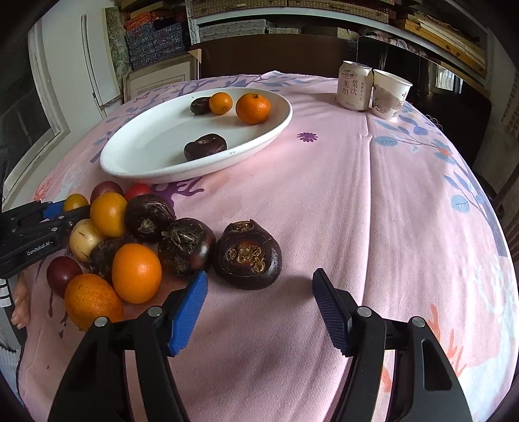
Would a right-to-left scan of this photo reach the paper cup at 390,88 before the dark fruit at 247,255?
yes

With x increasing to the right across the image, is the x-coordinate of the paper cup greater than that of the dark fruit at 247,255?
yes

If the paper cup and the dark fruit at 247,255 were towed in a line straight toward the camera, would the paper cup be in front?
no

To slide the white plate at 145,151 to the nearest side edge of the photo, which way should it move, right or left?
left

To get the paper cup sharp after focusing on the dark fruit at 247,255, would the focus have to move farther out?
yes

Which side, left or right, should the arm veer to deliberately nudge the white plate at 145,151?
left

